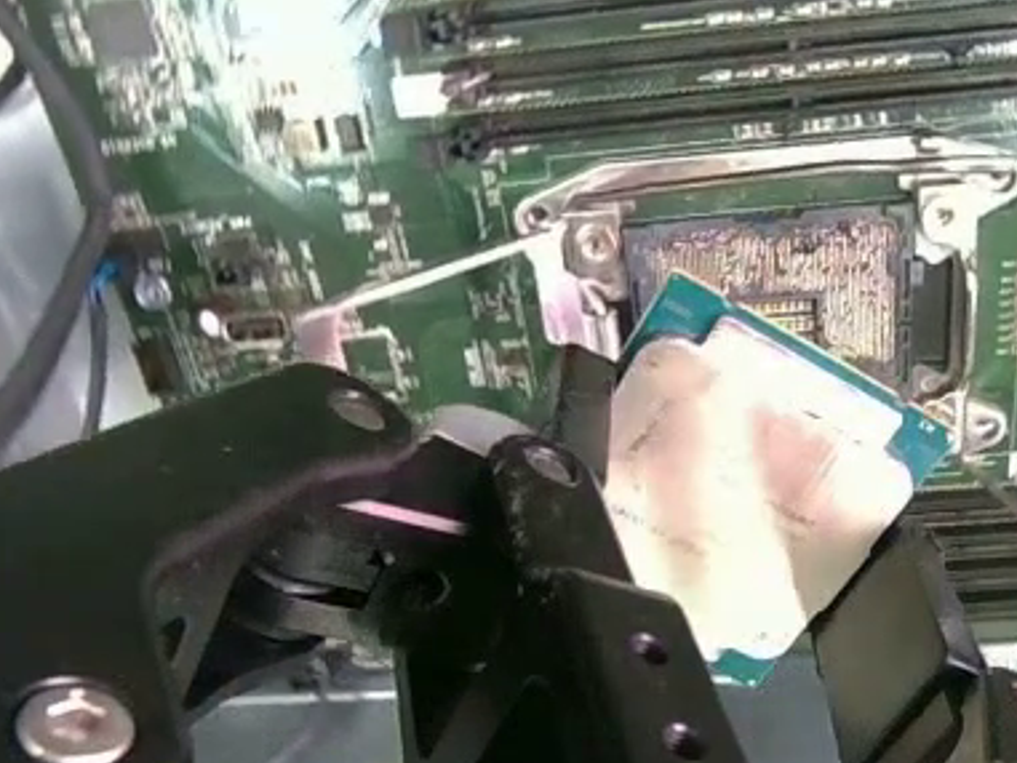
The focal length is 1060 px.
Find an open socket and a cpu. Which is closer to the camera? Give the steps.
Open socket: pixel (762, 268), depth: about 22.1 cm
Cpu: pixel (762, 478), depth: about 14.7 cm
Comparison: 14.7 < 22.1
Answer: cpu
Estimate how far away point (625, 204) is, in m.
0.21
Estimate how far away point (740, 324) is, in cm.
13.7
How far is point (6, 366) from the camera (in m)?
0.26
